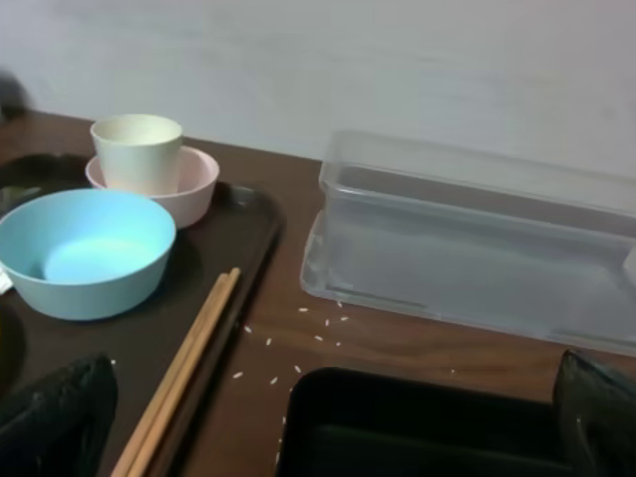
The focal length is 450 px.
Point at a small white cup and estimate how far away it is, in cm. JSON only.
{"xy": [133, 175], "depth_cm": 37.8}
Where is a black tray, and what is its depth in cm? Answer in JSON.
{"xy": [228, 242], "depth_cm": 41.6}
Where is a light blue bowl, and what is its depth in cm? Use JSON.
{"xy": [81, 242], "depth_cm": 35.9}
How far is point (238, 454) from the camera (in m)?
0.249
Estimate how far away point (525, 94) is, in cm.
54.5
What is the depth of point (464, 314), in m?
0.373
